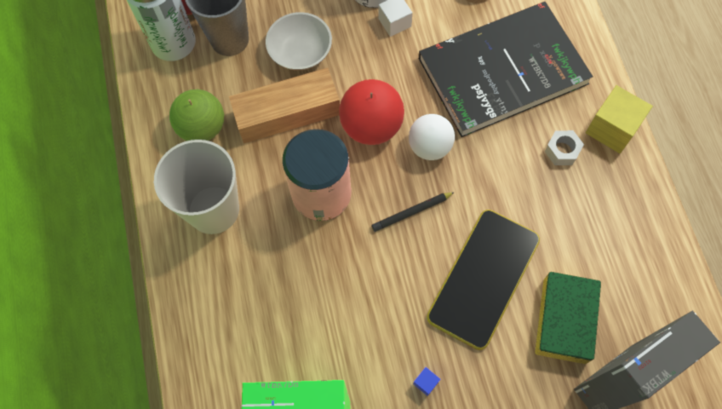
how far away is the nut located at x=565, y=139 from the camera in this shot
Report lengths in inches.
roughly 37.4 in

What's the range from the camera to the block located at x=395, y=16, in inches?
roughly 39.1 in

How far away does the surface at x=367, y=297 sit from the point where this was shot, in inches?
roughly 35.2 in

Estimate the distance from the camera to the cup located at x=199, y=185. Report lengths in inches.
roughly 36.6 in

